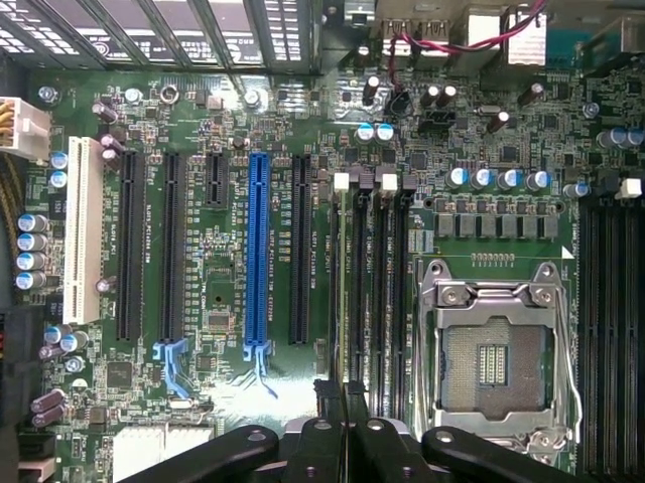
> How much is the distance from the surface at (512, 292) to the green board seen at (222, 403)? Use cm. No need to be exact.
15 centimetres
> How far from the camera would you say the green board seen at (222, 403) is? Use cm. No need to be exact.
19 centimetres
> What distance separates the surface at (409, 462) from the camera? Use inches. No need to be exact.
3 inches
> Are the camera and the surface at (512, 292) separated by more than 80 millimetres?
Yep
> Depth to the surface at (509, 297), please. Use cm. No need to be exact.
19 centimetres
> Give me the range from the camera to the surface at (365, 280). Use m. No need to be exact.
0.19 metres
